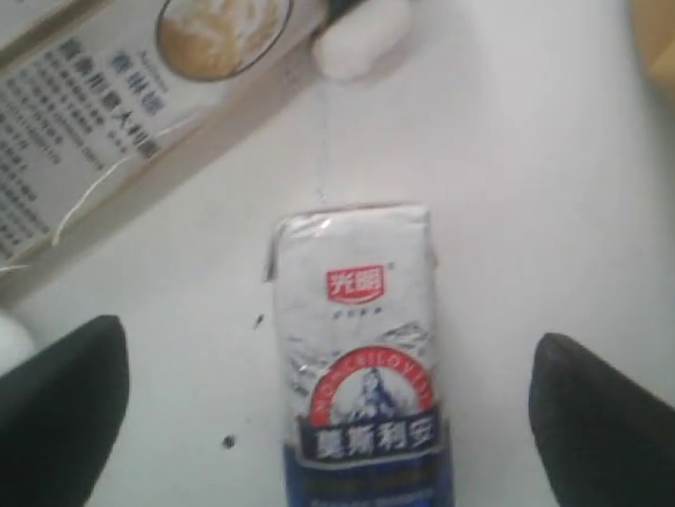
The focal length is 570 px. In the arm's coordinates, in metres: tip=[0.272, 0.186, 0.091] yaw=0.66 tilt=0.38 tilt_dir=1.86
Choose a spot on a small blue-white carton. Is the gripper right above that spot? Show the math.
Small blue-white carton: pixel (360, 357)
Spot straight below the gripper: (313, 332)
Error right in the picture ≈ 0.013 m
Error up in the picture ≈ -0.006 m
Picture right, in the arm's axes = (cos(yaw), sin(yaw)) = (cos(0.66), sin(0.66)) = (0.790, 0.613)
Picture up, in the arm's axes = (-sin(yaw), cos(yaw)) = (-0.613, 0.790)
Move = error right * picture right + error up * picture up = 0.013 * (0.790, 0.613) + (-0.006) * (-0.613, 0.790) = (0.014, 0.003) m
New position = tip + move = (0.272, 0.186) + (0.014, 0.003) = (0.286, 0.189) m
Distance to move = sqrt(0.014^2 + 0.003^2) = 0.014 m
Lined up (within 0.02 m)? 0.014 < 0.02, so yes
